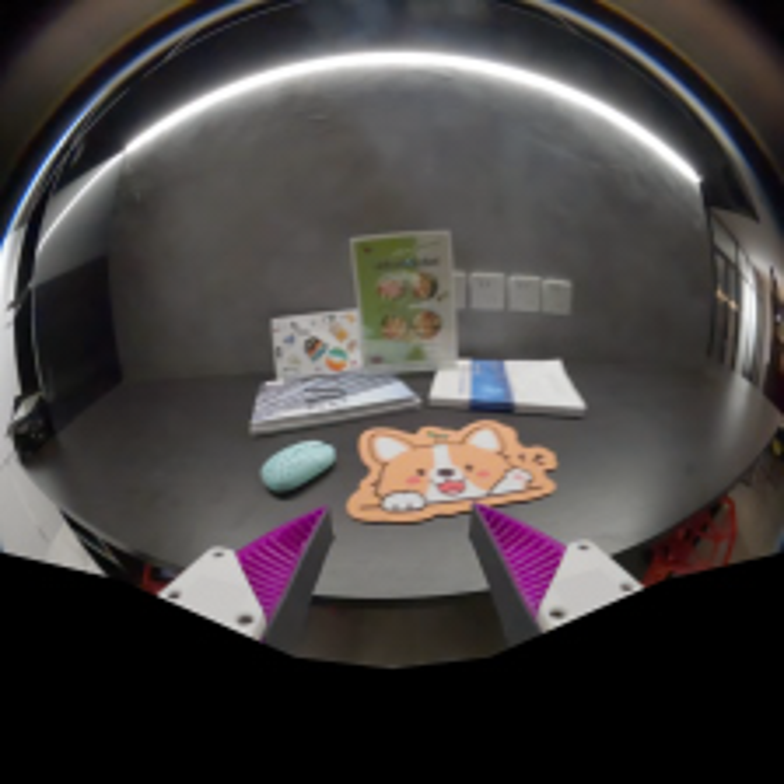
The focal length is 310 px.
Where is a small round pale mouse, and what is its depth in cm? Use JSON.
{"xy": [299, 463], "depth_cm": 35.8}
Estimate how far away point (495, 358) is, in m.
0.771
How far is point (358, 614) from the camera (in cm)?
93.0
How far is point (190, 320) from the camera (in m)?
0.716
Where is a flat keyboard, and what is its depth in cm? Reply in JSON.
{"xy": [330, 404], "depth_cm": 54.8}
